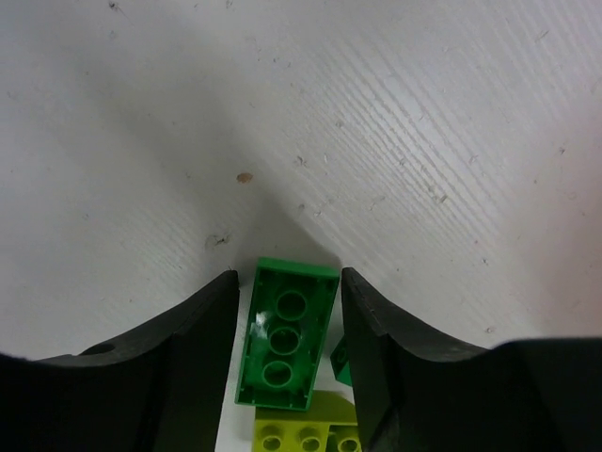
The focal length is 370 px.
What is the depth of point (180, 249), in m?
0.146
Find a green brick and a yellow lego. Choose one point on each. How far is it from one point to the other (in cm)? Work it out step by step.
Green brick: pixel (293, 292), depth ~ 14.2 cm
Yellow lego: pixel (326, 427), depth ~ 15.4 cm
Offset in the image plane ~ 6.0 cm
Depth offset = 15.4 - 14.2 = 1.2 cm
Straight-line distance = sqrt(offset in the image plane**2 + depth offset**2) = sqrt(6.0**2 + 1.2**2) = 6.1 cm
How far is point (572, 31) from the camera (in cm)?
13.4
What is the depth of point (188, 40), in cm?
12.5
